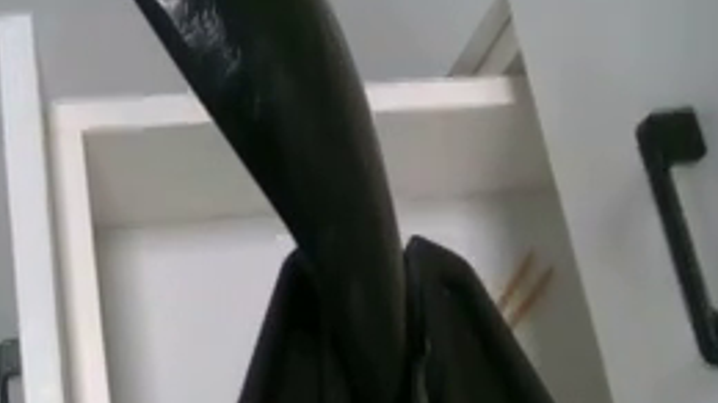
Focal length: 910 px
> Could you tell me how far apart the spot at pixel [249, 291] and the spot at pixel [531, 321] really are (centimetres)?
Close to 19.4 centimetres.
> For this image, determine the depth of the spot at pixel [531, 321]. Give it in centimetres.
Estimated at 61.2 centimetres.
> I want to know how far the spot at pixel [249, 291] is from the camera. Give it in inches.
About 23.0 inches from the camera.
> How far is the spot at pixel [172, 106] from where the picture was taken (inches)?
Depth: 19.0 inches.
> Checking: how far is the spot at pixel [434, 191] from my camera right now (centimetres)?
62.0 centimetres or so.
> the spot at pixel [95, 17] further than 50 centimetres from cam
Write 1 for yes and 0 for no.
1
